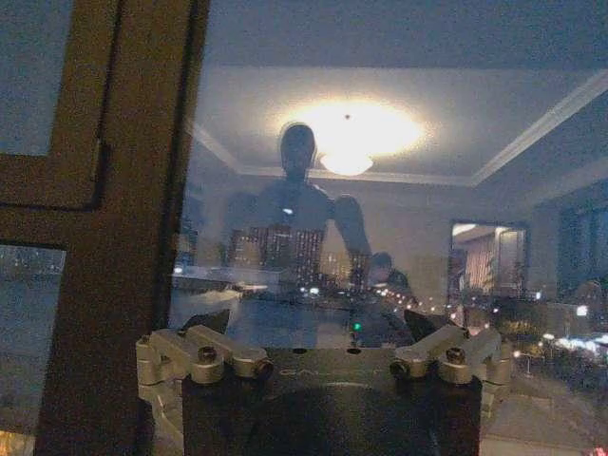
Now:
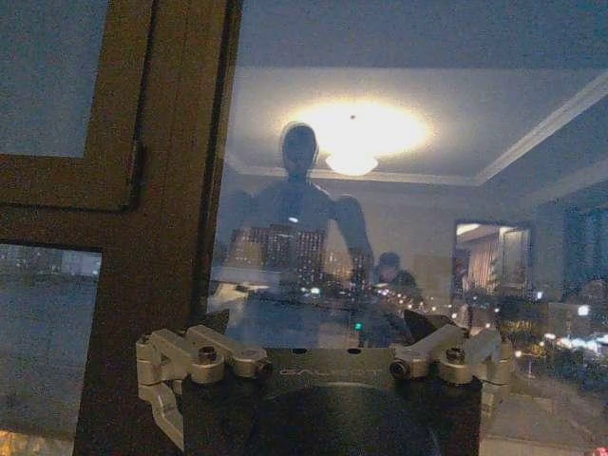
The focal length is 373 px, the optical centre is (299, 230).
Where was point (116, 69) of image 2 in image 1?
[80, 69]
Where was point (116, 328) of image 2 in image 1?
[78, 325]
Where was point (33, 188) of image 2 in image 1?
out of view
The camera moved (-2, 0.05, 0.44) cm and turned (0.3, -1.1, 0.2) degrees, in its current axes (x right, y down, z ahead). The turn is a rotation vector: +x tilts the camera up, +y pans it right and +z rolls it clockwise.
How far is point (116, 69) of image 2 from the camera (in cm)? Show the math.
In image 1: (80, 69)
Lens distortion: small
Without the rotation = (80, 69) rotated by (-0.3, 1.1, -0.2) degrees = (89, 74)
Parallax in x = 89 - 116 = -27 px
Pixels from centre = 89 - 299 = -210 px
Depth = (focal length * move right - pixels from centre * move ahead) / parallax = (373 * (-2) - (-210) * 0.44) / (-27) = (-746 - (-92.4)) / (-27) = -653.6 / (-27) = 24.2 cm
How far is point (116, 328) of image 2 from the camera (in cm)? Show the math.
In image 1: (78, 325)
Lens distortion: small
Without the rotation = (78, 325) rotated by (-0.3, 1.1, -0.2) degrees = (88, 327)
Parallax in x = 88 - 116 = -28 px
Pixels from centre = 88 - 299 = -211 px
Depth = (focal length * move right - pixels from centre * move ahead) / parallax = (373 * (-2) - (-211) * 0.44) / (-28) = (-746 - (-92.84)) / (-28) = -653.16 / (-28) = 23.3 cm
